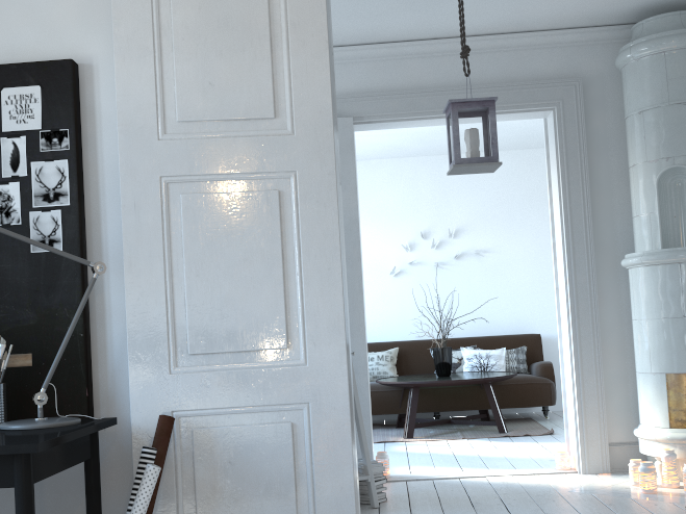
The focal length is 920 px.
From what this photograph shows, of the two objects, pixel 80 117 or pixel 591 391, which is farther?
pixel 591 391

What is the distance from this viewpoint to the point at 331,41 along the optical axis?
328 cm

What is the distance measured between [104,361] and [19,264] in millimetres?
411

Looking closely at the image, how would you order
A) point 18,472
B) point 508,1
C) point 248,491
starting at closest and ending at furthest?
point 18,472
point 248,491
point 508,1

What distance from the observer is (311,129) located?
289cm

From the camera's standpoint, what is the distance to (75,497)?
2.92 m

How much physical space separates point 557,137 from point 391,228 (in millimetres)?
4136

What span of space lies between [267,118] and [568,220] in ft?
11.3

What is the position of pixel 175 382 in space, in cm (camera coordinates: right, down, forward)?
(-51, 38, 278)

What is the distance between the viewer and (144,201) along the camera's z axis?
9.24 ft

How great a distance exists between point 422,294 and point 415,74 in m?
4.19

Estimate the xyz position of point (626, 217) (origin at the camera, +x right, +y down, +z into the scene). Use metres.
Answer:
(1.80, -0.25, 5.93)

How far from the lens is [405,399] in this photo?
8859 millimetres

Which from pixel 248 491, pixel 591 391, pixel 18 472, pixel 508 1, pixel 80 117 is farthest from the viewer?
pixel 591 391

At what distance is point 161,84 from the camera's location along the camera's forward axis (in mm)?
2857

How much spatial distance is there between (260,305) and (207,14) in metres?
0.92

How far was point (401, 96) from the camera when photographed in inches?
236

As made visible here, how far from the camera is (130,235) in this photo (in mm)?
2802

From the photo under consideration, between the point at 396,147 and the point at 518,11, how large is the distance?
3.95 metres

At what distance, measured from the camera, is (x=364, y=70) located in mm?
6076

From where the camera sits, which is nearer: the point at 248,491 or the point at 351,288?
the point at 248,491

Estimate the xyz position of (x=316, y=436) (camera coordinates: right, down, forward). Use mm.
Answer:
(-80, 551, 2812)
